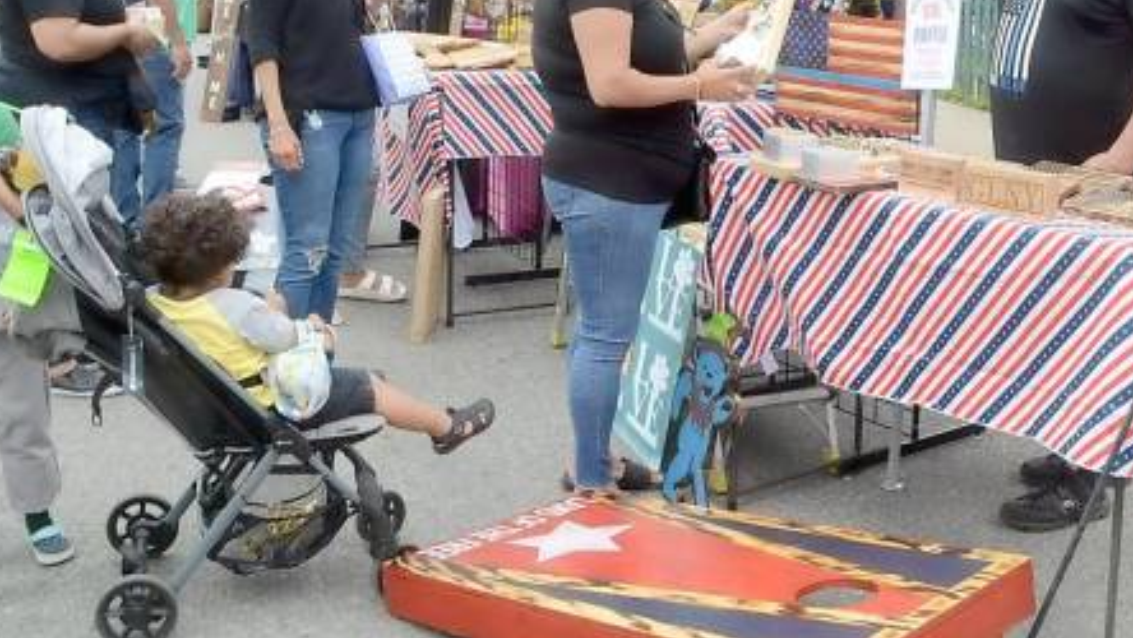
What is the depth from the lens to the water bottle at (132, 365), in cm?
338.3
